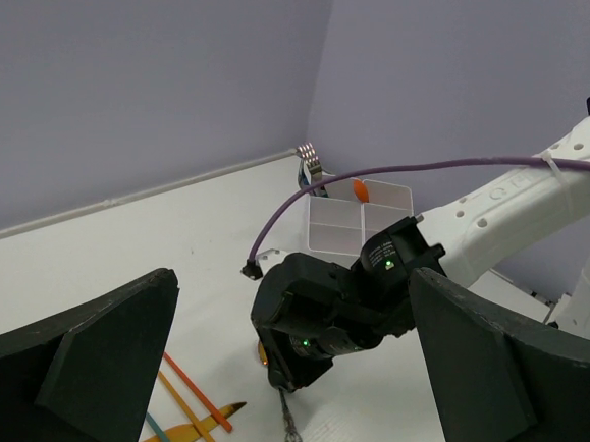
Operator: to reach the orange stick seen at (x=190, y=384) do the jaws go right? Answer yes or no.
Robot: no
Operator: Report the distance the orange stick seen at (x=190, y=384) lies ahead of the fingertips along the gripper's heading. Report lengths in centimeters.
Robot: 8.2
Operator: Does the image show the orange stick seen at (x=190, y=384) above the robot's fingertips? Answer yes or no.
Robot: no
